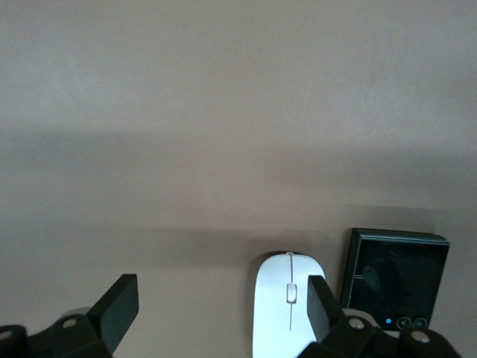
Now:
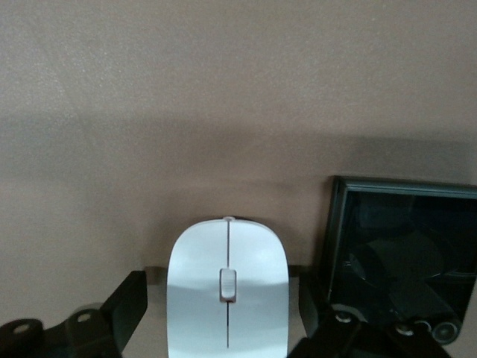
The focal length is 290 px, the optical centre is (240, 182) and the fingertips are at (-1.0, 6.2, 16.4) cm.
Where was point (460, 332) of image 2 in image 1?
[431, 325]
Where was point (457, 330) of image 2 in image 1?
[427, 322]
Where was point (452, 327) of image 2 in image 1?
[424, 321]
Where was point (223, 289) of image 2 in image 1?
[288, 295]
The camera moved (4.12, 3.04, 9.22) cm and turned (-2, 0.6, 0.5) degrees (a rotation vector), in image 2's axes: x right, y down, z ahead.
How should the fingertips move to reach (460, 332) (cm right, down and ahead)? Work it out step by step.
In image 1: (431, 325)
Lens distortion: small
Corrected for the turn = (431, 325) rotated by (2, -0.6, -0.5) degrees = (425, 310)
Parallax in x = 425 - 460 = -35 px
Pixels from centre = 425 - 240 = 185 px
Depth = (focal length · move right - pixels from centre · move ahead) / parallax = (290 · 4.12 - 185 · 9.22) / (-35) = (1194.8 - 1705.7) / (-35) = -510.9 / (-35) = 14.6 cm
Right of the camera = (x - centre x) · depth / focal length = (460 - 240) · 14.6 / 290 = 11.1 cm
Down from the camera = (y - centre y) · depth / focal length = (332 - 182) · 14.6 / 290 = 7.6 cm
From the fingertips = (right, down, depth) - fingertips = (11.1, 7.6, 14.6) - (-1.0, 6.2, 16.4) = (12.1, 1.4, -1.8) cm
Between the fingers? no
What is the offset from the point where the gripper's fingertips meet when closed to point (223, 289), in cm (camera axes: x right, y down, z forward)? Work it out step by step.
In image 1: (288, 295)
Lens distortion: small
Corrected for the turn = (288, 295) rotated by (2, -0.6, -0.5) degrees = (285, 283)
Parallax in x = 285 - 223 = 62 px
Pixels from centre = 285 - 240 = 45 px
Depth = (focal length · move right - pixels from centre · move ahead) / parallax = (290 · 4.12 - 45 · 9.22) / 62 = (1194.8 - 414.9) / 62 = 779.9 / 62 = 12.6 cm
Right of the camera = (x - centre x) · depth / focal length = (223 - 240) · 12.6 / 290 = -0.7 cm
Down from the camera = (y - centre y) · depth / focal length = (289 - 182) · 12.6 / 290 = 4.6 cm
From the fingertips = (right, down, depth) - fingertips = (-0.7, 4.6, 12.6) - (-1.0, 6.2, 16.4) = (0.3, -1.6, -3.8) cm
Between the fingers? no
